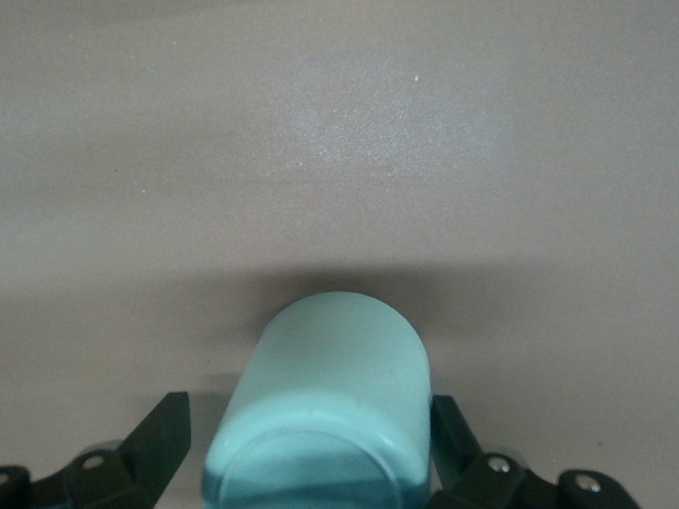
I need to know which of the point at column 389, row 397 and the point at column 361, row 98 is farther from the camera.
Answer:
The point at column 361, row 98
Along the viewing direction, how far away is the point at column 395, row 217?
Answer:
Approximately 169 mm
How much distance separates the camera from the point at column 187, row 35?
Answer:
Approximately 169 mm
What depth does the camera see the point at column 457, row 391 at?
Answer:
Approximately 173 mm
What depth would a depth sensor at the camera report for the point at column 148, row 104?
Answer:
Approximately 172 mm
